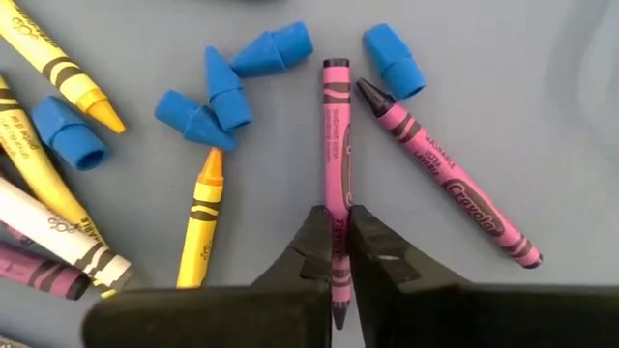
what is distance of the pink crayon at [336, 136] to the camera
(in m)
0.091 meters

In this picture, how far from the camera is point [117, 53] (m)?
0.086 meters

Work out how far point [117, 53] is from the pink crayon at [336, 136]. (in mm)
65 millimeters

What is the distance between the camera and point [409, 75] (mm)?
91 millimeters

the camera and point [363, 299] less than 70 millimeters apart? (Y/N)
N

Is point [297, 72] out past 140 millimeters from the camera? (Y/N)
N

